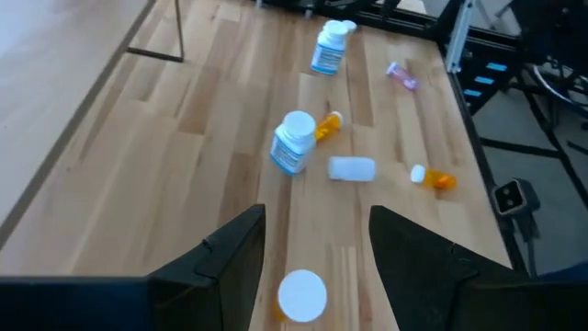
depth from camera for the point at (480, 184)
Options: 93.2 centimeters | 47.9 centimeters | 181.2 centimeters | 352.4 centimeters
47.9 centimeters
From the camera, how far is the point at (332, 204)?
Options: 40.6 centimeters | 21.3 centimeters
40.6 centimeters
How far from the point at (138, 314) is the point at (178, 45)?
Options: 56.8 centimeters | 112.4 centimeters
56.8 centimeters
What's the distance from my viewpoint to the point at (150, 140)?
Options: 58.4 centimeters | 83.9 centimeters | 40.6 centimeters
40.6 centimeters
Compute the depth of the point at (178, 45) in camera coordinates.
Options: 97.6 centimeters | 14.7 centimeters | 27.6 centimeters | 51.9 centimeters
51.9 centimeters
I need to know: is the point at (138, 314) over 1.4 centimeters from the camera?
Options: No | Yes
Yes
